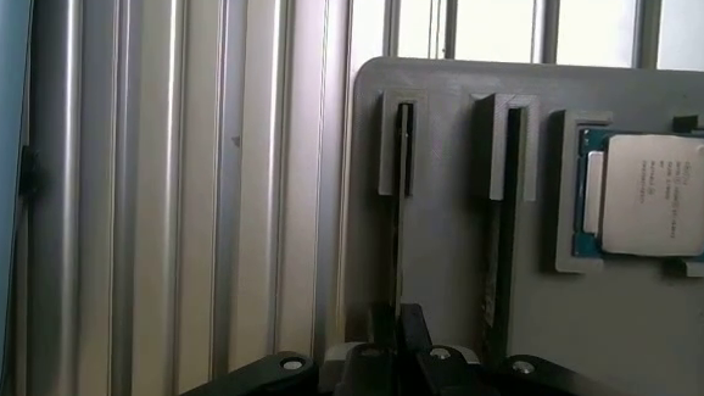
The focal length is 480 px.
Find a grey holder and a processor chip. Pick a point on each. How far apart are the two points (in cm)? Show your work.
Grey holder: pixel (453, 288), depth ≈ 18.2 cm
Processor chip: pixel (653, 190), depth ≈ 16.5 cm
Difference across the image ≈ 7.6 cm
Depth difference = 18.2 - 16.5 = 1.7 cm
Total distance = √(difference across the image² + depth difference²) = √(7.6² + 1.7²) = 7.8 cm
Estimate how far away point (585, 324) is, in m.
0.181
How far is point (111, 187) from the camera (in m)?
0.186
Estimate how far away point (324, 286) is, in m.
0.188
